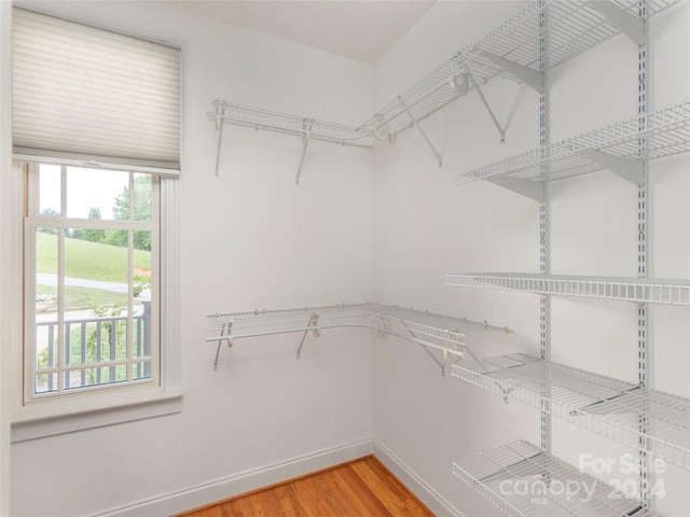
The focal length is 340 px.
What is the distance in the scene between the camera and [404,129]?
2072mm

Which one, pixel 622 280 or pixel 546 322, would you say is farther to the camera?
pixel 546 322

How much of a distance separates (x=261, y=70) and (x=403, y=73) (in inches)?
34.0

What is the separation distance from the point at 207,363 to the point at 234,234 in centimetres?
75

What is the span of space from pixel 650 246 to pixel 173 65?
2.23 metres

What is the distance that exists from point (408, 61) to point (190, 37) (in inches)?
48.8

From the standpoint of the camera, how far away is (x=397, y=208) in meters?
2.15

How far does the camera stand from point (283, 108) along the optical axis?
2.11 m

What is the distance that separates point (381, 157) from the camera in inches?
91.0

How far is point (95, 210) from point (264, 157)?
95 centimetres

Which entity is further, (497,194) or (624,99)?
(497,194)

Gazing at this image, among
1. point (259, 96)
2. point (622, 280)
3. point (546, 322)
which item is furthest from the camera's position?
point (259, 96)

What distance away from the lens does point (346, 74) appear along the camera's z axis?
231 centimetres

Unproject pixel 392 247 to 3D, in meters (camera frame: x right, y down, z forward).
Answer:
(0.31, -0.07, 2.20)

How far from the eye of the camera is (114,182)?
6.07 feet

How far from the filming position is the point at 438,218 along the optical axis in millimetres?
1824

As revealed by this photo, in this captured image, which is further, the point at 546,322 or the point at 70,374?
the point at 70,374

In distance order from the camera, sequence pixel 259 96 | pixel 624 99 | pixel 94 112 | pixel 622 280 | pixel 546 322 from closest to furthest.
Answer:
pixel 622 280
pixel 624 99
pixel 546 322
pixel 94 112
pixel 259 96

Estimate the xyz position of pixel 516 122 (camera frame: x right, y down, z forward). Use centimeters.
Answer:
(71, -56, 140)

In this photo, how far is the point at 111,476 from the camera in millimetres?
1733

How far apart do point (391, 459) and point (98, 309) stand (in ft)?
6.36

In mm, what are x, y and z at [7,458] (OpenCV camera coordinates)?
(-925, 548, 933)

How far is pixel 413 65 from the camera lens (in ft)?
6.49
